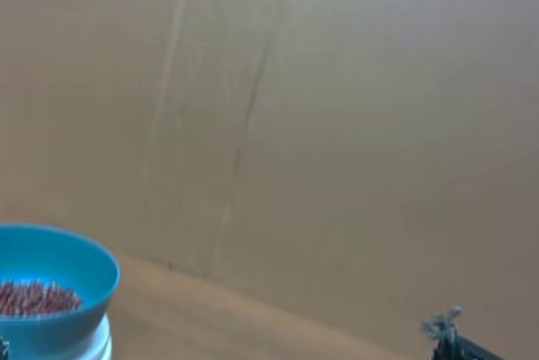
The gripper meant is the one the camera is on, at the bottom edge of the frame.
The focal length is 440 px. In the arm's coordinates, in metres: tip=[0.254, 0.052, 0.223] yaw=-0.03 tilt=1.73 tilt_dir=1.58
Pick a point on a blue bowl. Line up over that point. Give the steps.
Blue bowl: pixel (19, 252)
Going straight down, the gripper lands: below the picture
Gap right in the picture ≈ -0.172 m
Gap up in the picture ≈ 0.327 m
Picture right, in the arm's axes = (cos(yaw), sin(yaw)) = (cos(-0.03), sin(-0.03)) = (1.000, -0.030)
Picture up, in the arm's axes = (-sin(yaw), cos(yaw)) = (0.030, 1.000)
Move = gap right × picture right + gap up × picture up = -0.172 × (1.000, -0.030) + 0.327 × (0.030, 1.000) = (-0.162, 0.332) m
New position = tip + move = (0.254, 0.052) + (-0.162, 0.332) = (0.092, 0.384) m
Length of the move = √((-0.162)² + 0.332²) = 0.369 m
Already lined up (within 0.02 m)? 0.369 ≥ 0.02, so no
